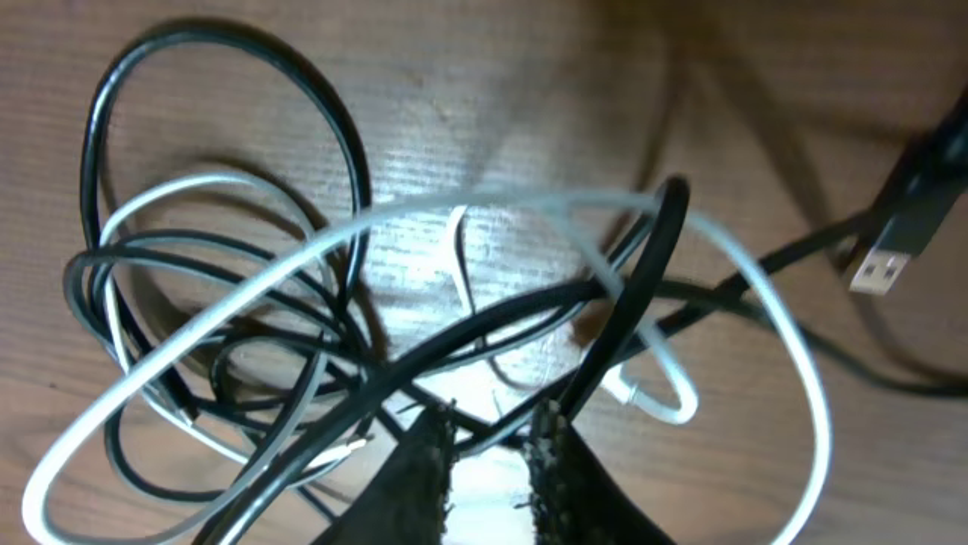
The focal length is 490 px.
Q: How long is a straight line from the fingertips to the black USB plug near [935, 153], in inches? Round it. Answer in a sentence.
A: It's 5 inches.
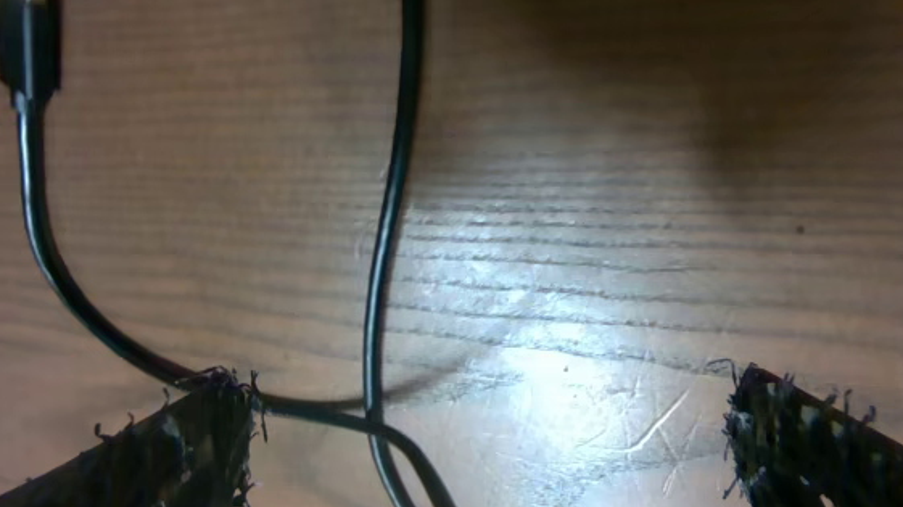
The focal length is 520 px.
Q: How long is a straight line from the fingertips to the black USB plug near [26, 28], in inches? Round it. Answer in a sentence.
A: It's 7 inches.
